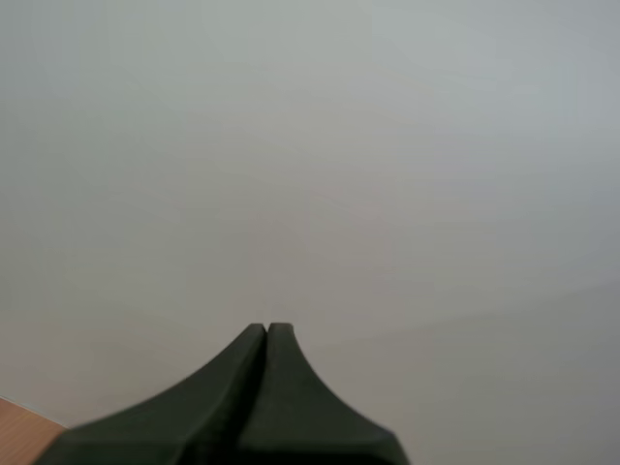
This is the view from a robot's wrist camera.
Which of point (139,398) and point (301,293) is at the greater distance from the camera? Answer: point (139,398)
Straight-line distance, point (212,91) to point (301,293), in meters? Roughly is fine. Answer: approximately 0.23 m
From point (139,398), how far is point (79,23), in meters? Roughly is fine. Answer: approximately 0.46 m
